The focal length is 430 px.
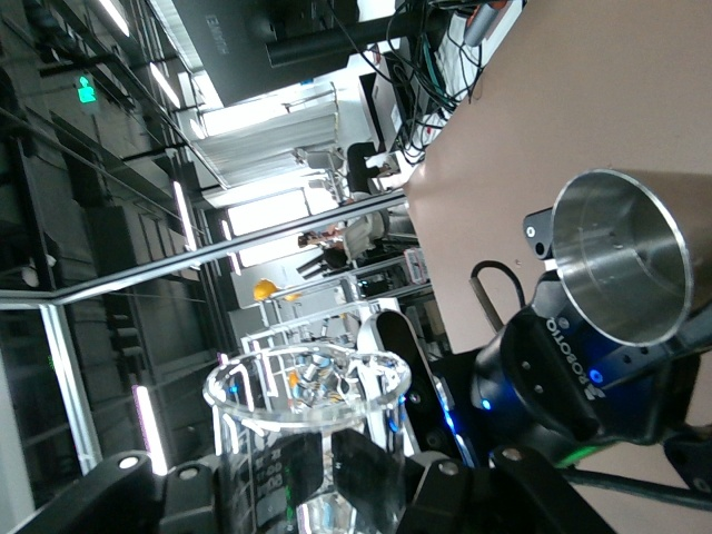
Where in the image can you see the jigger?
[617, 268]

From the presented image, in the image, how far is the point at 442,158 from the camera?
0.977 metres

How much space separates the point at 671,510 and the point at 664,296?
0.596m

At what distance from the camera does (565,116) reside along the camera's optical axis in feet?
1.722

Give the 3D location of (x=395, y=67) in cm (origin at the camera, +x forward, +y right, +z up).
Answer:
(100.6, 8.7, 47.3)

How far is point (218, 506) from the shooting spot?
0.099 metres

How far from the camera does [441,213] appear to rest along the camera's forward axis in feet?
3.590

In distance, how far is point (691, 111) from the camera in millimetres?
367

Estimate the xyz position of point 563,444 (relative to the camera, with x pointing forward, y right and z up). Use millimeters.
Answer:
(193, 93, -80)

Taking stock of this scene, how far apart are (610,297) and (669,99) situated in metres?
0.364

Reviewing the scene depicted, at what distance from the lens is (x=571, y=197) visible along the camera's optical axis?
0.400 feet

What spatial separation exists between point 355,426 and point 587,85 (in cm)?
51.4

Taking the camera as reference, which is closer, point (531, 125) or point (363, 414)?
point (363, 414)

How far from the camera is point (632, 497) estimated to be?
0.608 meters

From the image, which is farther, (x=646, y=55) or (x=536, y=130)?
(x=536, y=130)

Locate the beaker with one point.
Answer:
(304, 428)

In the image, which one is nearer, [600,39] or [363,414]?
[363,414]

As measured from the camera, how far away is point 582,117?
0.498 meters

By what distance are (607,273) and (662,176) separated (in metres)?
0.035
